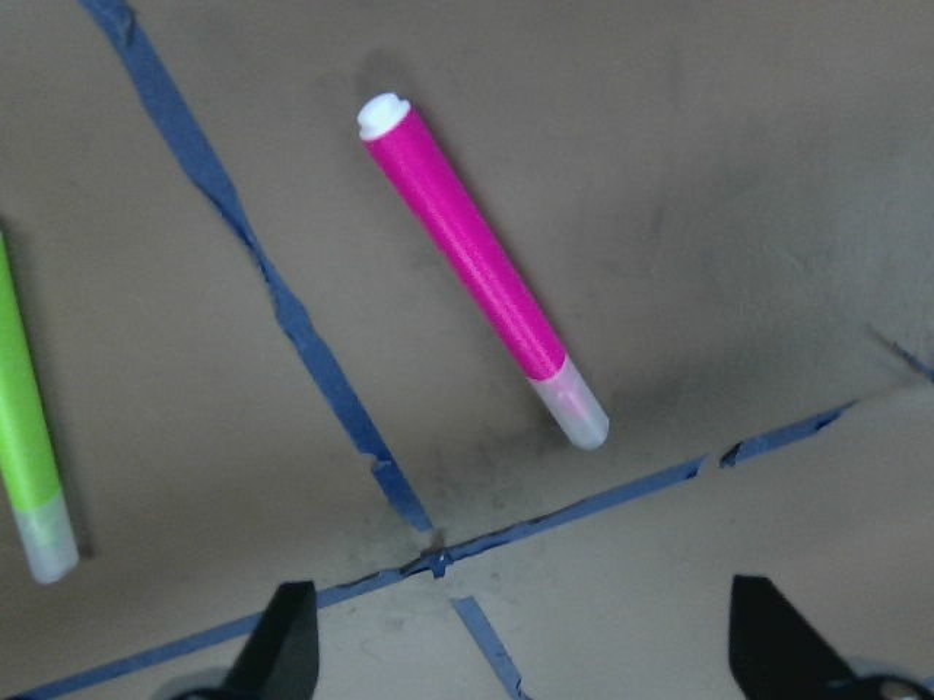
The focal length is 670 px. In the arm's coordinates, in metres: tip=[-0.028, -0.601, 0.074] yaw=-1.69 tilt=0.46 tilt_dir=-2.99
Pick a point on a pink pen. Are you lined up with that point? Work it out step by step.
Pink pen: at (400, 145)
Spot straight below the gripper: (470, 396)
Gap right in the picture ≈ -0.019 m
Gap up in the picture ≈ 0.090 m
Picture right, in the arm's axes = (cos(yaw), sin(yaw)) = (cos(-1.69), sin(-1.69)) = (-0.119, -0.993)
Picture up, in the arm's axes = (-sin(yaw), cos(yaw)) = (0.993, -0.119)
Move = gap right × picture right + gap up × picture up = -0.019 × (-0.119, -0.993) + 0.090 × (0.993, -0.119) = (0.092, 0.008) m
Goal = tip + move = (-0.028, -0.601) + (0.092, 0.008) = (0.064, -0.593) m
Distance to move = √(0.092² + 0.008²) = 0.092 m
Lined up (within 0.02 m)? 0.092 ≥ 0.02, so no
